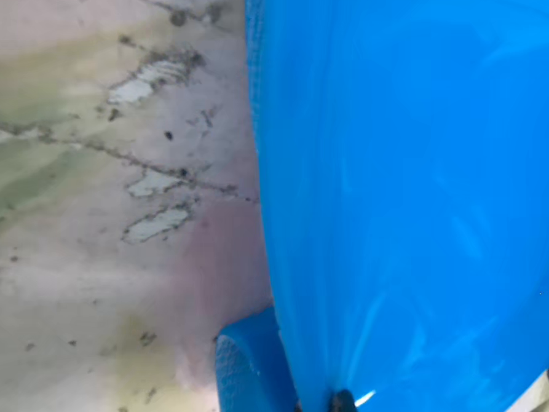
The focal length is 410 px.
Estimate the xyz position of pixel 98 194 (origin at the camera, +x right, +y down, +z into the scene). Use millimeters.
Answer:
(-39, -3, 98)

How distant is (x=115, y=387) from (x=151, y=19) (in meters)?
0.09

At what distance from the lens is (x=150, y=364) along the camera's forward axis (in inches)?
4.57

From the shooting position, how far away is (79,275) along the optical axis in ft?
0.33

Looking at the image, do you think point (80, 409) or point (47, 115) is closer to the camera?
point (47, 115)

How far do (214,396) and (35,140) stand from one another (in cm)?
8.1

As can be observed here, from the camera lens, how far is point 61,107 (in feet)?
0.30

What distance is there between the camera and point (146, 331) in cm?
11.3

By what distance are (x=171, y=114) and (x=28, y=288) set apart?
0.153ft

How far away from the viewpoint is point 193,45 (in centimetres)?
9.7

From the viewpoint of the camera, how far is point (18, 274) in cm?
9.7

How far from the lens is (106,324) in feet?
0.35

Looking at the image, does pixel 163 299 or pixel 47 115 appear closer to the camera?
pixel 47 115

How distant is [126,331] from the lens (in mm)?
111

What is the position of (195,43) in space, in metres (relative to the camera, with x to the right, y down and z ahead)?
(-0.018, -0.035, 0.096)

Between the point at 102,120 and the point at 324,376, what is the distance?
70 mm

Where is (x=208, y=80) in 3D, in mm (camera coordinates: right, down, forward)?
(-15, -28, 100)

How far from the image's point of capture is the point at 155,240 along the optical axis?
107 millimetres
